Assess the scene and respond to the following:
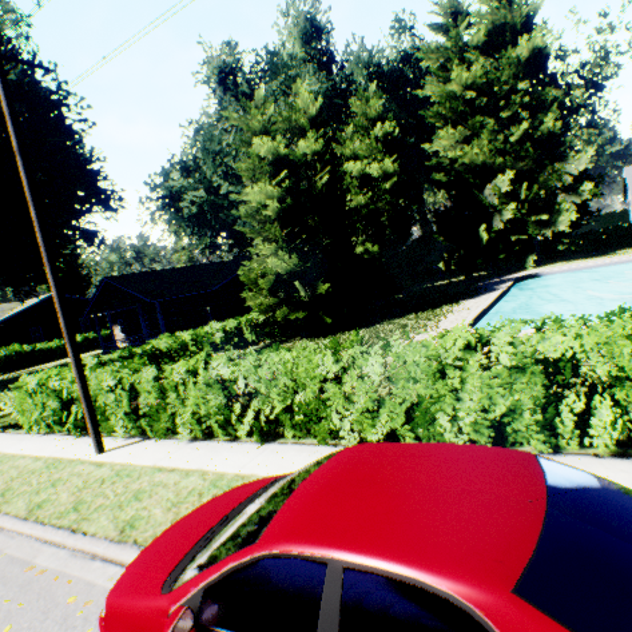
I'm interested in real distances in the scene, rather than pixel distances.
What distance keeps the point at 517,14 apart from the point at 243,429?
38303 millimetres

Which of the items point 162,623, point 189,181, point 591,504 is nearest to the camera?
point 591,504

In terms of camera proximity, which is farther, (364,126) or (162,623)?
(364,126)

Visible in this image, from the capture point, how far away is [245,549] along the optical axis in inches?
112

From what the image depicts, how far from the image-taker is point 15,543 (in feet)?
23.0

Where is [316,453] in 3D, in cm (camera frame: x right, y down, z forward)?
(2, 239, 749)

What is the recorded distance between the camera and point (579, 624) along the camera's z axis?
183cm

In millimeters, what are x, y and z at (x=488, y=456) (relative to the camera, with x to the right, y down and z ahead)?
(1223, 988, 2974)

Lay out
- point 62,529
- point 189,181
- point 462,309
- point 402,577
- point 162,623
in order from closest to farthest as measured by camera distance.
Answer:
1. point 402,577
2. point 162,623
3. point 62,529
4. point 462,309
5. point 189,181

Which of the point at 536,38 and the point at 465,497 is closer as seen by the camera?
the point at 465,497

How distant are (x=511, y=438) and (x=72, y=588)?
19.7ft

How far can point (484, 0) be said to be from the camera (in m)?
31.2

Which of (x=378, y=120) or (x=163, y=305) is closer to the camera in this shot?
(x=378, y=120)

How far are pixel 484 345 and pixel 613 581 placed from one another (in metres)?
4.88

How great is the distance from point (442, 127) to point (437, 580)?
39929 millimetres

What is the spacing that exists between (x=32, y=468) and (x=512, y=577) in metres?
11.3

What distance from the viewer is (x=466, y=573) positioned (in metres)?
2.07

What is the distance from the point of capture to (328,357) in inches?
291

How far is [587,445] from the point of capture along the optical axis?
5760mm

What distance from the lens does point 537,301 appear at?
98.2 feet

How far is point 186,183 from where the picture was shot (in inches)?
1653

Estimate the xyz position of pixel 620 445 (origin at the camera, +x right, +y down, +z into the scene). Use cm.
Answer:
(420, 178, 570)

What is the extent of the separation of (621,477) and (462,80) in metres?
35.8
